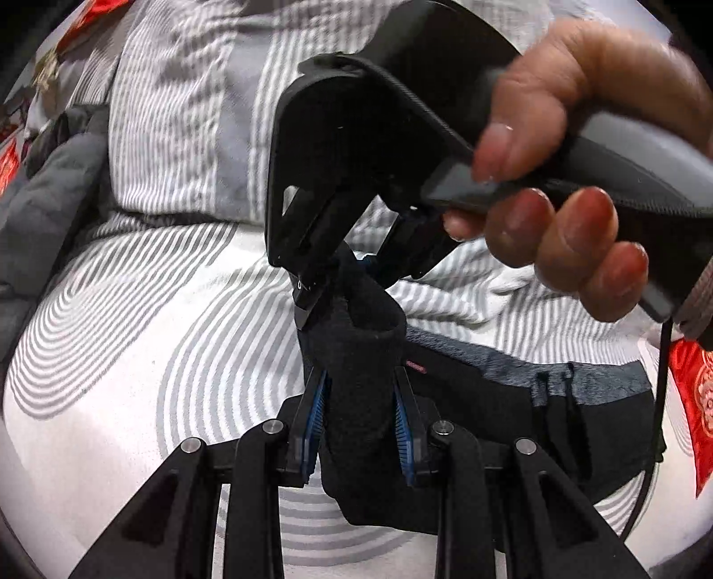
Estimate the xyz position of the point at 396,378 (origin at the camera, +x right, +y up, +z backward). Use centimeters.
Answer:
(1.6, -3.2, -11.0)

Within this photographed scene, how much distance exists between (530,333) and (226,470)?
37.8 centimetres

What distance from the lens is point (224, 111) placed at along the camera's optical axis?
266mm

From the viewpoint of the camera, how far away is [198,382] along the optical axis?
0.738 feet

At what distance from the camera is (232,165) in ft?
0.99

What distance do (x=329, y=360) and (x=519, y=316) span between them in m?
0.33

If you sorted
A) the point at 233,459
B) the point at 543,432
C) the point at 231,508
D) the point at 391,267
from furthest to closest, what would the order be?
the point at 543,432
the point at 391,267
the point at 233,459
the point at 231,508

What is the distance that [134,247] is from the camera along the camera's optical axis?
308mm

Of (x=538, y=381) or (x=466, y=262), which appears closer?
(x=538, y=381)

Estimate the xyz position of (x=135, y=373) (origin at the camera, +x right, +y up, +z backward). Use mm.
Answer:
(-230, -74, -212)

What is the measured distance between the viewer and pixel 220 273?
30.9cm

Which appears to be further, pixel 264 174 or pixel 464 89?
pixel 264 174

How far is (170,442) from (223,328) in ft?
0.43

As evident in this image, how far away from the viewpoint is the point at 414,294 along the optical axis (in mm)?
327

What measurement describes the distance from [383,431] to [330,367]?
0.114ft

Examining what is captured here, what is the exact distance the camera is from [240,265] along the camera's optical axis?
321 mm

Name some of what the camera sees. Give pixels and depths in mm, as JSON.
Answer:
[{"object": "striped bedspread", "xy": [156, 321], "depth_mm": 254}]

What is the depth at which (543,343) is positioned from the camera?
0.32 meters
